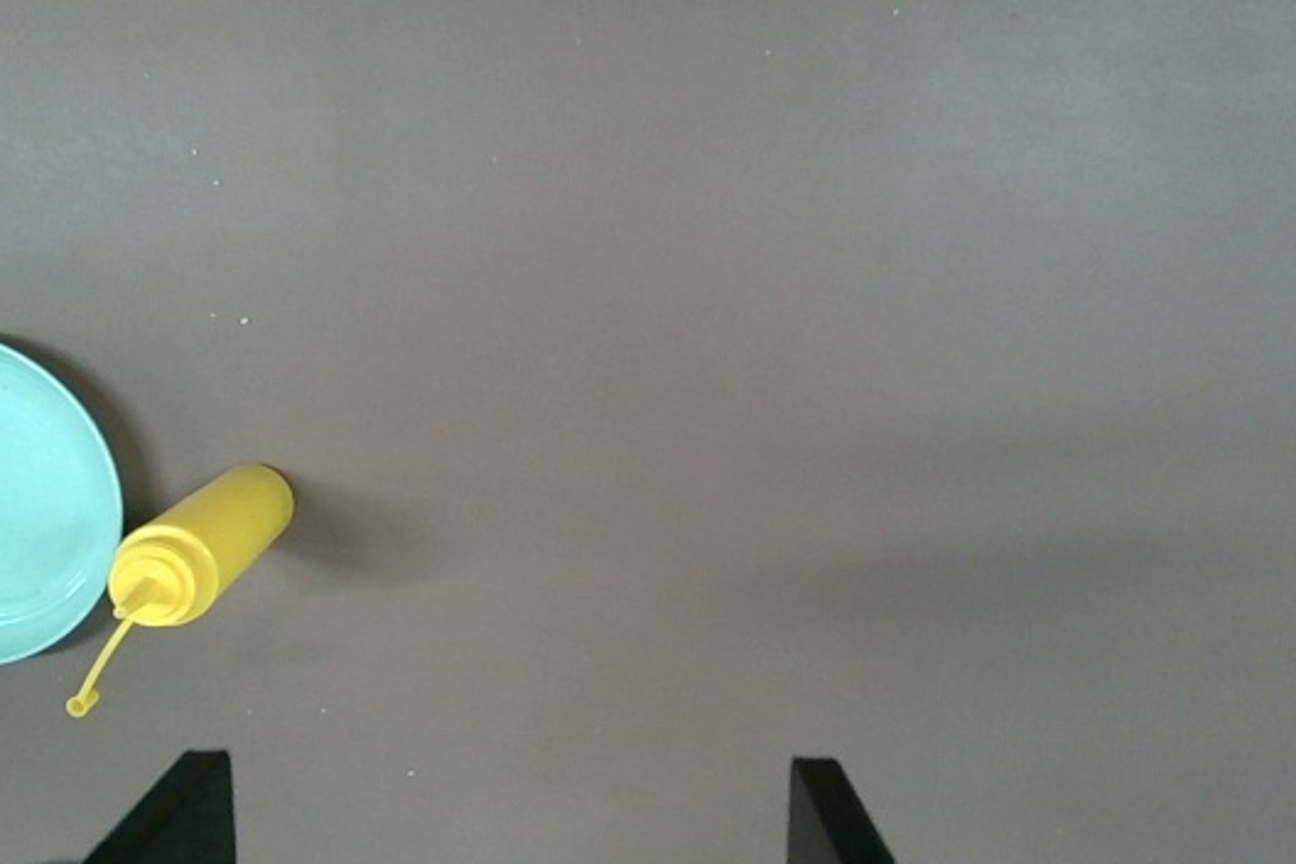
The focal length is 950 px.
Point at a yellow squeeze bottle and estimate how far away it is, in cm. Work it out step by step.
Location: (180, 558)
Endpoints: (128, 539), (195, 617)
Size in pixels = sqrt((195 - 128)^2 + (617 - 539)^2) = 103 px
Real size: about 4.5 cm
Distance = focal length * real size / size in pixels = 950 * 4.5 / 103 = 41.5 cm
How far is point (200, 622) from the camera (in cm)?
57.1
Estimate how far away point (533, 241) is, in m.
0.531
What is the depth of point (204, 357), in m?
0.542
